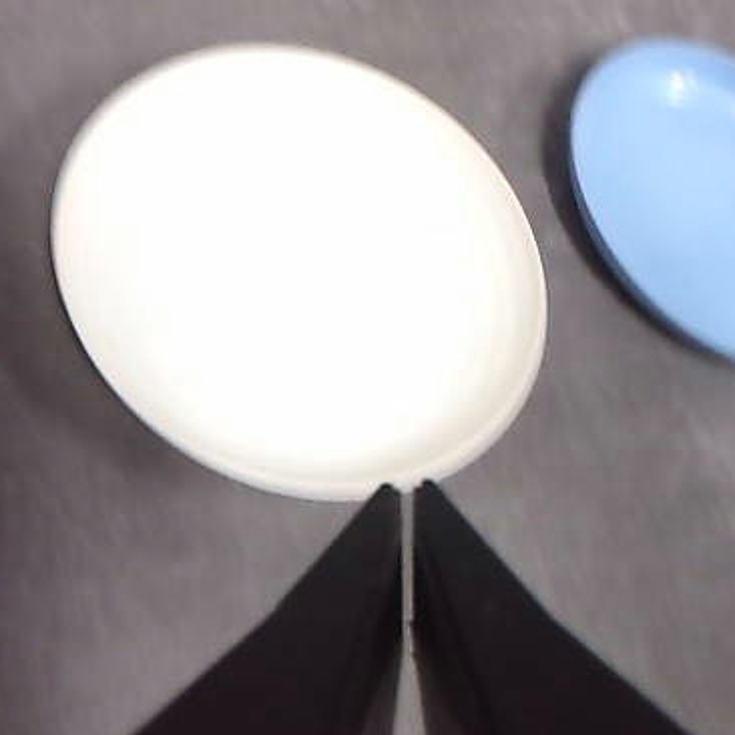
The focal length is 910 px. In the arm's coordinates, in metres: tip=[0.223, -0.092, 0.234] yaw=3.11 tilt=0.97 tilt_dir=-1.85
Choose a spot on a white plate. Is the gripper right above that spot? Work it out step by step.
White plate: pixel (296, 266)
Spot straight below the gripper: (184, 727)
Error right in the image ≈ 0.022 m
Error up in the image ≈ 0.178 m
Image right, in the arm's axes = (cos(yaw), sin(yaw)) = (cos(3.11), sin(3.11)) = (-1.000, 0.032)
Image up, in the arm's axes = (-sin(yaw), cos(yaw)) = (-0.032, -1.000)
Move = error right × image right + error up × image up = 0.022 × (-1.000, 0.032) + 0.178 × (-0.032, -1.000) = (-0.028, -0.177) m
Goal = tip + move = (0.223, -0.092) + (-0.028, -0.177) = (0.195, -0.269) m
Distance to move = √((-0.028)² + (-0.177)²) = 0.179 m
Lined up (within 0.02 m)? 0.179 ≥ 0.02, so no
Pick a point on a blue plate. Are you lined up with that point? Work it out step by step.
Blue plate: pixel (731, 201)
Spot straight below the gripper: (184, 727)
Error right in the image ≈ 0.263 m
Error up in the image ≈ 0.273 m
Image right, in the arm's axes = (cos(yaw), sin(yaw)) = (cos(3.11), sin(3.11)) = (-1.000, 0.032)
Image up, in the arm's axes = (-sin(yaw), cos(yaw)) = (-0.032, -1.000)
Move = error right × image right + error up × image up = 0.263 × (-1.000, 0.032) + 0.273 × (-0.032, -1.000) = (-0.272, -0.265) m
Goal = tip + move = (0.223, -0.092) + (-0.272, -0.265) = (-0.049, -0.357) m
Distance to move = √((-0.272)² + (-0.265)²) = 0.380 m
Lined up (within 0.02 m)? 0.380 ≥ 0.02, so no
